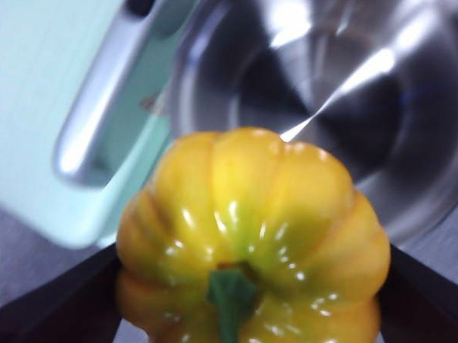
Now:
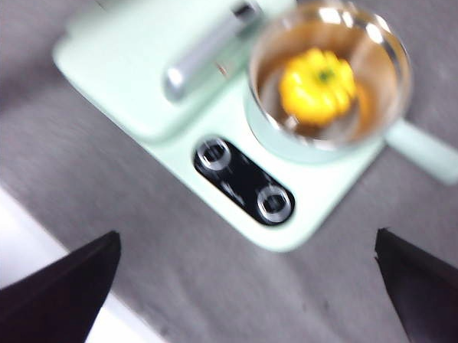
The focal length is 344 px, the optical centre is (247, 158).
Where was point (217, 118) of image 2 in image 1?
hidden
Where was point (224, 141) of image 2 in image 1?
hidden
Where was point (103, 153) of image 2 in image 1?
hidden
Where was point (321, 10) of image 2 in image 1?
out of view
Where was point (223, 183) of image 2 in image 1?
hidden
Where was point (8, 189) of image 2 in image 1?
out of view
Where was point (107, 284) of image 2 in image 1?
on the gripper
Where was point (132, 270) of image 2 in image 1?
out of view
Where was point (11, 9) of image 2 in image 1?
out of view
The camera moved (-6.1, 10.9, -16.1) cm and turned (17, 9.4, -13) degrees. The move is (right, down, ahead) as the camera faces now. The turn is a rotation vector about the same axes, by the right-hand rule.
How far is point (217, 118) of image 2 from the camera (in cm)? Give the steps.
In image 1: hidden, so can't triangulate
Estimated depth ≈ 40.2 cm
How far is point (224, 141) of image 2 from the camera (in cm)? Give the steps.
In image 1: hidden, so can't triangulate
Estimated depth ≈ 39.3 cm
